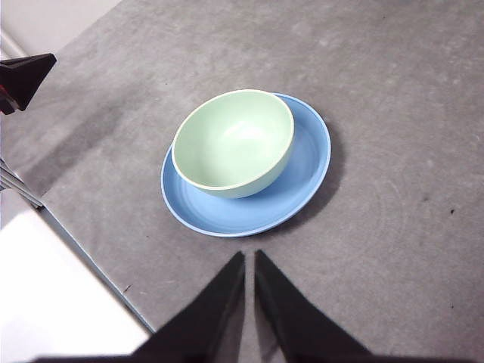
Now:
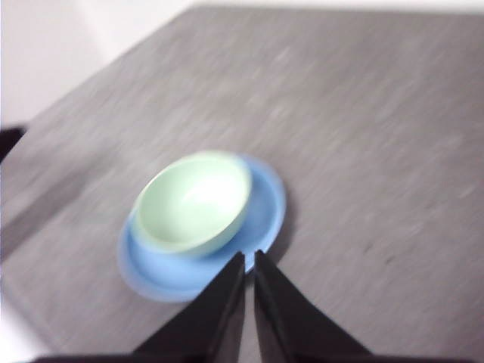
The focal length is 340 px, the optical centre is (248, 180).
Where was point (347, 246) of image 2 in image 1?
[401, 195]
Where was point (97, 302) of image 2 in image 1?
[138, 236]
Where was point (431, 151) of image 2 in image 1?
out of view
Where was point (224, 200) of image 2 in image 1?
[267, 140]
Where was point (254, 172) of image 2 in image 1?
[299, 111]
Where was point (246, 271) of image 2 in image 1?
[290, 215]
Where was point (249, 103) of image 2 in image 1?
[295, 31]
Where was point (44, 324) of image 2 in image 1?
[88, 254]
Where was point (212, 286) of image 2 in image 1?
on the gripper
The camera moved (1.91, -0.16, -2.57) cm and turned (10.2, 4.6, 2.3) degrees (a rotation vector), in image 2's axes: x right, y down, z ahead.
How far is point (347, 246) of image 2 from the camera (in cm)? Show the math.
Match in image 1: (401, 195)
Lens distortion: small
With the camera's turn undone = (401, 195) rotated by (-10.2, -4.6, -2.3) degrees = (374, 250)
Parallax in x = 374 - 347 = 27 px
Pixels from centre = 374 - 248 = 126 px
Depth = (focal length * move right - pixels from centre * move ahead) / parallax = (340 * 1.91 - 126 * (-2.57)) / 27 = (649.4 - (-323.82)) / 27 = 973.22 / 27 = 36.0 cm
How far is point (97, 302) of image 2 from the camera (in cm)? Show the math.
Match in image 1: (138, 236)
Lens distortion: small
With the camera's turn undone = (138, 236) rotated by (-10.2, -4.6, -2.3) degrees = (104, 309)
Parallax in x = 104 - 97 = 7 px, too small to triangulate
Depth ≈ 39.1 cm
